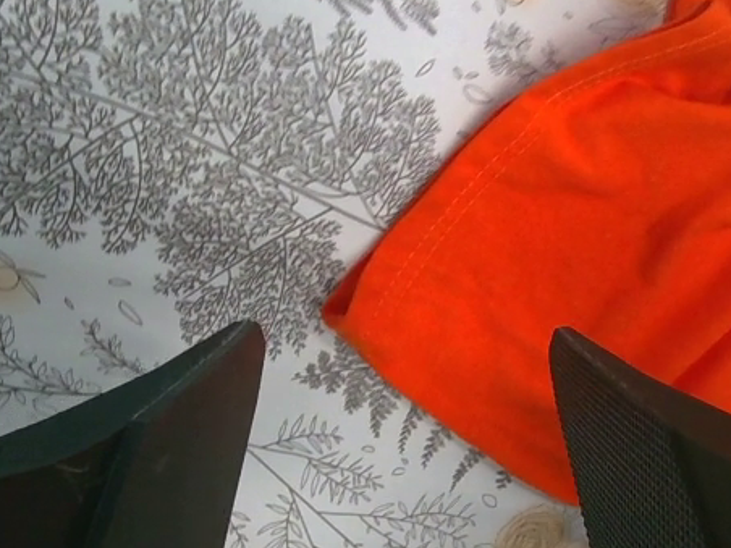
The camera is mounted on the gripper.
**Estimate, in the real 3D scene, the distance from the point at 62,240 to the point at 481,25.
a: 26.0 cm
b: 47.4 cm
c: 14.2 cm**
c

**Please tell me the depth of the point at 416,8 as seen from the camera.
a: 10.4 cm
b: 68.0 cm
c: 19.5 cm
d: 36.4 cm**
c

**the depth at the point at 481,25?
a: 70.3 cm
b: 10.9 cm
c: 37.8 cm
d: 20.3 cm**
d

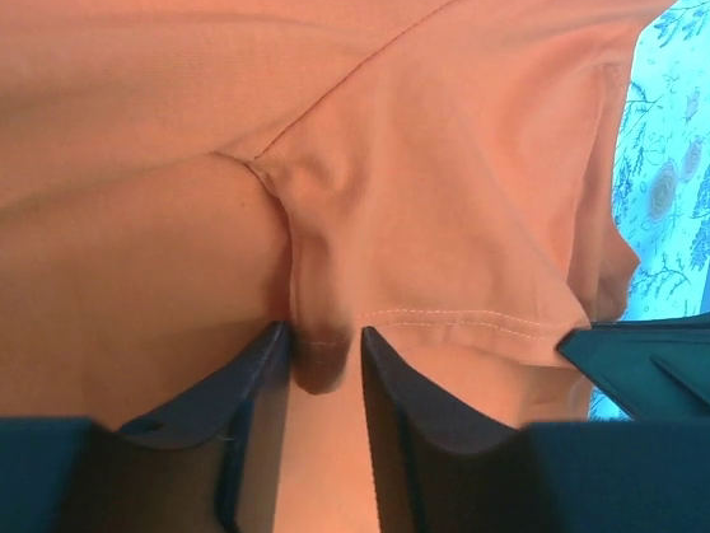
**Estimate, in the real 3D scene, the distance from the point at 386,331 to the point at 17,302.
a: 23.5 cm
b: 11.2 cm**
b

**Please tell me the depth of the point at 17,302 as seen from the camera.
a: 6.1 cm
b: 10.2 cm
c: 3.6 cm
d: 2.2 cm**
b

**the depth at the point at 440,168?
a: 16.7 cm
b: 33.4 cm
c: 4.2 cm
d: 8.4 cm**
a

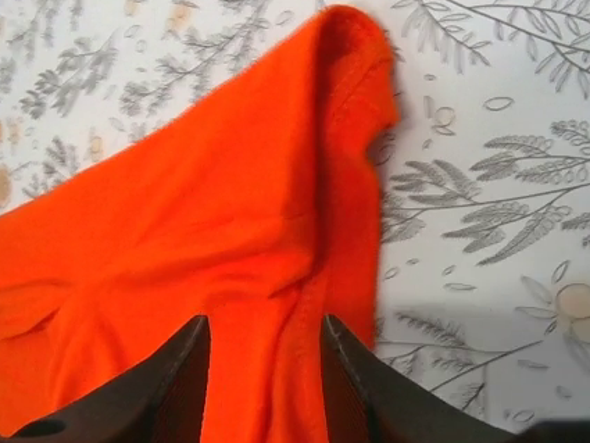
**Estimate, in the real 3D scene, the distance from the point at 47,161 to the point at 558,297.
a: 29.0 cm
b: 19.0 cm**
a

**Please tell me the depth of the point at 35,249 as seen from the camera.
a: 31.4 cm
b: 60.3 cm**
a

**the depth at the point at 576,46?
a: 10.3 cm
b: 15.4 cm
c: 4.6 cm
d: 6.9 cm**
b

